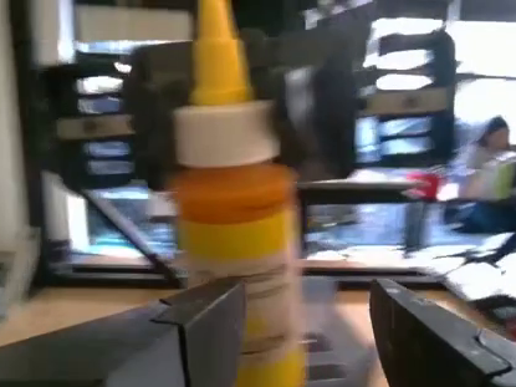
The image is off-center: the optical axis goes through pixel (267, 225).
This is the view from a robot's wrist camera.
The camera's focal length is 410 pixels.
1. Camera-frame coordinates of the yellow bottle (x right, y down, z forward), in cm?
-1.1, -0.9, 10.4
